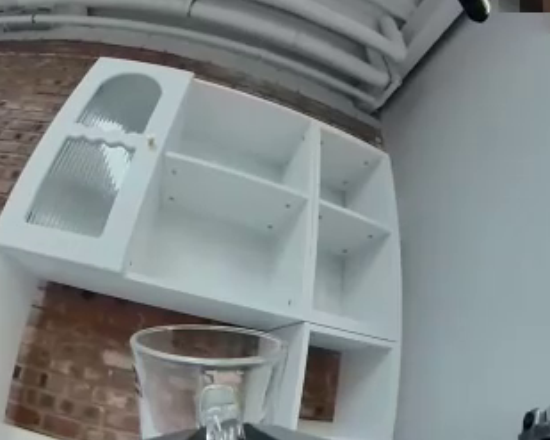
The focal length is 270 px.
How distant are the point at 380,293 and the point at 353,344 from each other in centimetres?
18.9

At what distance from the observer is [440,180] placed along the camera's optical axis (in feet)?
3.770

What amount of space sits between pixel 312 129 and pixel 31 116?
113.1 centimetres

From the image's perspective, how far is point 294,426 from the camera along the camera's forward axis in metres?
0.453

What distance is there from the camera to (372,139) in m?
1.636

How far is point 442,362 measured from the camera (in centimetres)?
80.9

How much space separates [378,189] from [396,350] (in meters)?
0.539

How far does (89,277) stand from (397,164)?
1499mm

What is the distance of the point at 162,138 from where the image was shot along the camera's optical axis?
629 millimetres

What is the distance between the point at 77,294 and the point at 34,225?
329mm

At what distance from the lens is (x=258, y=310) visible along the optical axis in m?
0.551

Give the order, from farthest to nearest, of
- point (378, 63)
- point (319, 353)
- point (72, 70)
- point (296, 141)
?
point (378, 63)
point (72, 70)
point (296, 141)
point (319, 353)

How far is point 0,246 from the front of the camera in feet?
1.240

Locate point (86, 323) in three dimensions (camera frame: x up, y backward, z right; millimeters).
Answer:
(-279, -616, -546)

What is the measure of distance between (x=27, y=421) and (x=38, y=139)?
103.5 centimetres

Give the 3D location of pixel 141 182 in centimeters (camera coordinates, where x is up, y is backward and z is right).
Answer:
(9.2, -55.0, -28.3)

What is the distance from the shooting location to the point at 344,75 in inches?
57.12

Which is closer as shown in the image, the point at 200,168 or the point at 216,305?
the point at 216,305

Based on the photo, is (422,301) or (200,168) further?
(422,301)

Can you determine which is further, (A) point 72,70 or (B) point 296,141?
(A) point 72,70

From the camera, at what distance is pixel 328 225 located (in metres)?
0.831

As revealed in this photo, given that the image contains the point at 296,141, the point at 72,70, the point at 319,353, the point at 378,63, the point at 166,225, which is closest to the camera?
the point at 166,225

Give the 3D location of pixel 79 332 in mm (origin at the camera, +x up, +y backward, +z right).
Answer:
(-301, -595, -563)
